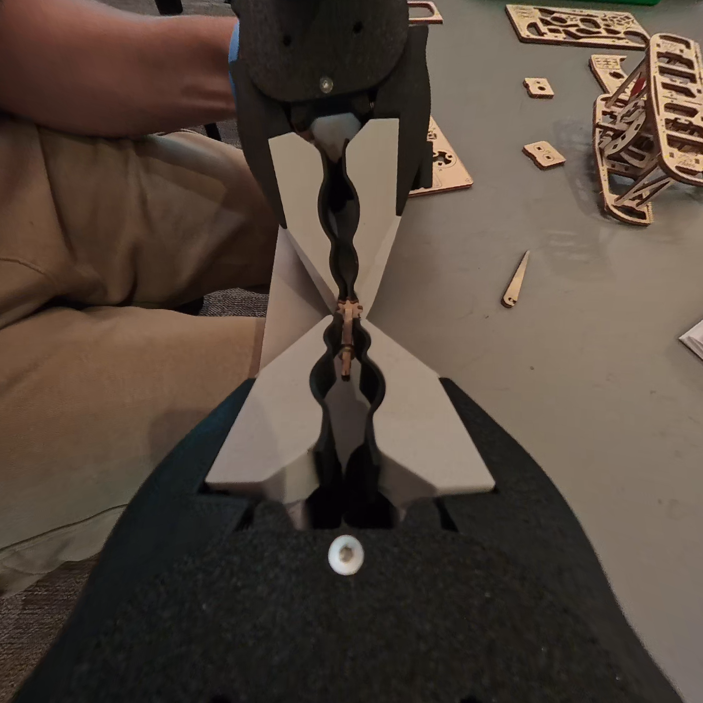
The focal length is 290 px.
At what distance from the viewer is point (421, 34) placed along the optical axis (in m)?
0.125

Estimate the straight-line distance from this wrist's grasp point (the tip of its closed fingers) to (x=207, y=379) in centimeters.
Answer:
12.5

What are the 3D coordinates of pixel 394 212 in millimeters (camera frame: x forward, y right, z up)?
(147, 22, 69)

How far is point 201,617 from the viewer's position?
0.141 ft

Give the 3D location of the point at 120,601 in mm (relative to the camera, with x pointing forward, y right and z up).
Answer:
(48, -37, -40)

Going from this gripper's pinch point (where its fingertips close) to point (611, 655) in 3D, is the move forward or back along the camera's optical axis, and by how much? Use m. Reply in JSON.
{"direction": "back", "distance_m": 0.110}

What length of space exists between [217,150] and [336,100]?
0.249 m

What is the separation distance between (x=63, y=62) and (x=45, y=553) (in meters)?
0.366

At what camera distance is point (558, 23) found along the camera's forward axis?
367 millimetres

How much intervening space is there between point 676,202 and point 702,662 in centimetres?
30.5

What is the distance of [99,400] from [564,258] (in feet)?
1.111

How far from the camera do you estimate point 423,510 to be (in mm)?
59

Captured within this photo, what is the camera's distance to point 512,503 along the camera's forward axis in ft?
0.199

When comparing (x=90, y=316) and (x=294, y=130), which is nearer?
(x=294, y=130)

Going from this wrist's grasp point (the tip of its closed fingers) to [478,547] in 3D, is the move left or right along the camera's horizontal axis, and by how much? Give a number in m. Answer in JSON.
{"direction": "right", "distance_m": 0.022}

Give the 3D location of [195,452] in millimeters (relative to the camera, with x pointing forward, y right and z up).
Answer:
(72, -38, -24)

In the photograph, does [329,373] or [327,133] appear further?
[327,133]

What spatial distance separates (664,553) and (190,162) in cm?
45.4

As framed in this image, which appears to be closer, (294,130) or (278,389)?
(278,389)

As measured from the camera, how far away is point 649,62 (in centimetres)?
21.0

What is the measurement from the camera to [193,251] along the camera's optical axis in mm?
315

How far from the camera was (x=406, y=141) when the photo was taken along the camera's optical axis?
0.137 m

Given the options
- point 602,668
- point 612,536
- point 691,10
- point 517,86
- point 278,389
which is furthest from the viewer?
point 691,10

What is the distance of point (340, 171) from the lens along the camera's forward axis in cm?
17.7

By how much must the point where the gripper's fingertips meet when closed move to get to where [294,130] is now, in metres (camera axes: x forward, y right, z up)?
(-0.006, -0.028, 0.094)

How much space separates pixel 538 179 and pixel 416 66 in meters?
0.176

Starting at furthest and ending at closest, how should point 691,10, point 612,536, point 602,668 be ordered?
point 691,10 → point 612,536 → point 602,668
